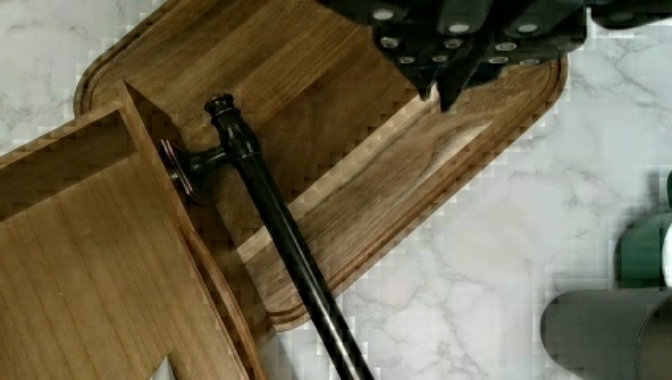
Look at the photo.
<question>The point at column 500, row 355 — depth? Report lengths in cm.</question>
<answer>approximately 42.7 centimeters</answer>
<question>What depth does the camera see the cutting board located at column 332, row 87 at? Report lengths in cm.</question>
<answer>approximately 45.0 centimeters</answer>
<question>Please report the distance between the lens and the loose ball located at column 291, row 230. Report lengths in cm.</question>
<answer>not in view</answer>
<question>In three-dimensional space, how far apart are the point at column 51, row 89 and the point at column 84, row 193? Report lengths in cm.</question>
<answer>approximately 12.3 centimeters</answer>
